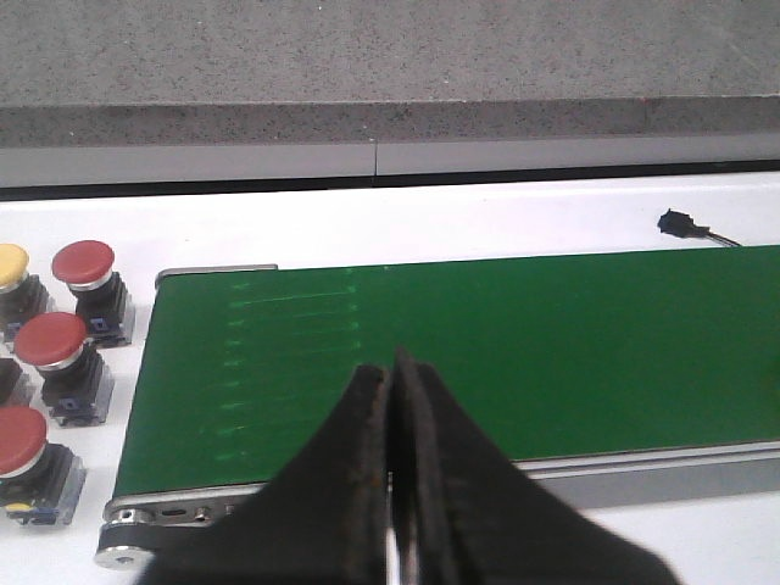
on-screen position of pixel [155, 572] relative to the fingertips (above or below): Below.
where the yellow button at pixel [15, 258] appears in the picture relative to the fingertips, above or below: Above.
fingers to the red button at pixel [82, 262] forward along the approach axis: 28 centimeters.
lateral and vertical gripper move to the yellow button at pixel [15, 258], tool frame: Left 24 centimeters, down 6 centimeters.
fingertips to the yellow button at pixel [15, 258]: 37 centimeters.
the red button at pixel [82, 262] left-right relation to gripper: Left.
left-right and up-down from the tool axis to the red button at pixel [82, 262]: Left 20 centimeters, down 6 centimeters.
